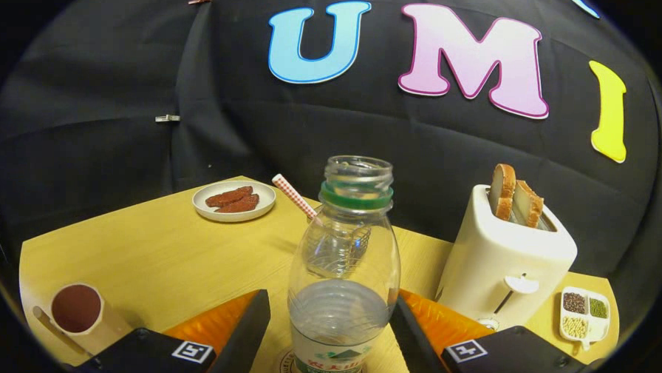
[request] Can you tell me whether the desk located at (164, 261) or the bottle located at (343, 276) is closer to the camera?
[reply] The bottle
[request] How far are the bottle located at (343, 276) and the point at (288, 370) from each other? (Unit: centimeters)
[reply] Approximately 17.1 centimeters
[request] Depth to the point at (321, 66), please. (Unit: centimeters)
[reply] Approximately 55.4 centimeters
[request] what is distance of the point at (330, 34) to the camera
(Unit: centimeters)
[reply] Approximately 51.8 centimeters
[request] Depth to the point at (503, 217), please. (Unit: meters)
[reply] Approximately 0.209 meters
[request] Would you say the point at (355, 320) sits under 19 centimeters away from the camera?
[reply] Yep
